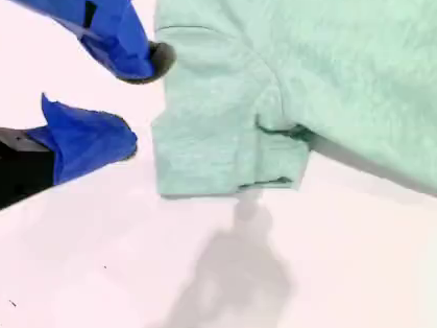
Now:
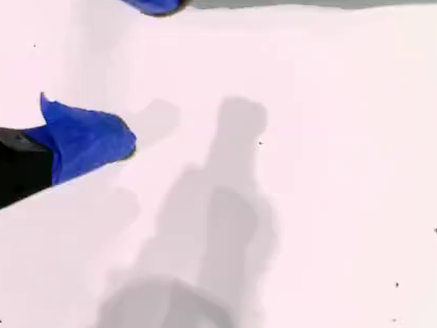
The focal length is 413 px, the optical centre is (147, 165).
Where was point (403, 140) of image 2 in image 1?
out of view
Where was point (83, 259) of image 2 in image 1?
[400, 305]
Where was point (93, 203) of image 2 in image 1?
[431, 238]
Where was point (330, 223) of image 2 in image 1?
out of view
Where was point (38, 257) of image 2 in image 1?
[320, 280]
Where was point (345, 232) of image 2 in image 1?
out of view
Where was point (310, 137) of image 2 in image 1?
out of view
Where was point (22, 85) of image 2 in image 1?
[333, 48]
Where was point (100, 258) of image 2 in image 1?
[430, 312]
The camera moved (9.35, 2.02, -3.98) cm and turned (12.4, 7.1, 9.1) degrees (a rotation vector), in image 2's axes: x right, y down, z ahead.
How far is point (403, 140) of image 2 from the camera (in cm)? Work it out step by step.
Match in image 1: out of view, so can't triangulate
Estimated depth ≈ 11.3 cm
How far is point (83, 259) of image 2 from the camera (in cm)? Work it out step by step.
Match in image 1: (400, 305)
Lens distortion: small
With the camera's turn undone = (400, 305) rotated by (-12.4, -7.1, -9.1) degrees = (379, 359)
Disparity in x = 379 − 83 = 296 px
Pixels from centre = 379 − 147 = 232 px
Depth = (focal length × move right − pixels from centre × move ahead) / disparity = (413 × 9.35 − 232 × (-3.98)) / 296 = (3861.55 − (-923.36)) / 296 = 4784.91 / 296 = 16.2 cm
